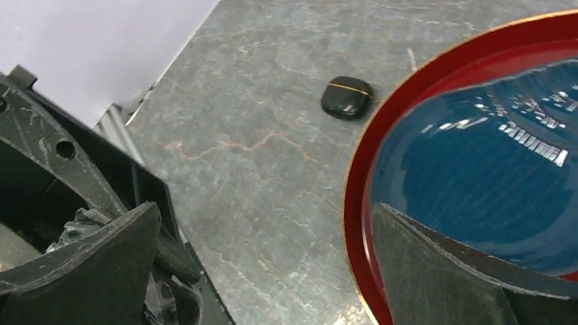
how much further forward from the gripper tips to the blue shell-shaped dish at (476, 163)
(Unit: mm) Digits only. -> 102
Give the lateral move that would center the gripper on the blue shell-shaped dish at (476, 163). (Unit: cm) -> right by 16.3
